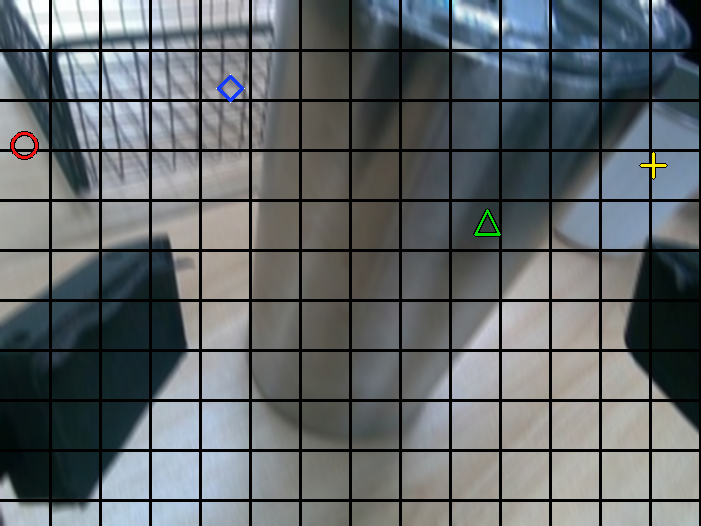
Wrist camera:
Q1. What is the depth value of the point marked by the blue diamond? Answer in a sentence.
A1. The distance between the lens and the point marked by the blue diamond is 0.342 m.

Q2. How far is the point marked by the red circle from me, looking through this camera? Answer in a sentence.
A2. The camera depth at the point marked by the red circle is 0.267 m.

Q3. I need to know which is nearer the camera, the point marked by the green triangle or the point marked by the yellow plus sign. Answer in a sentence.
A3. Looking at the point marked by the green triangle and the point marked by the yellow plus sign, what sits nearer the lens is the point marked by the green triangle.

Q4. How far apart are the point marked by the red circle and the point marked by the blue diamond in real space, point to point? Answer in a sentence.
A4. Taking depth into account, the point marked by the red circle and the point marked by the blue diamond are 0.134 m apart.

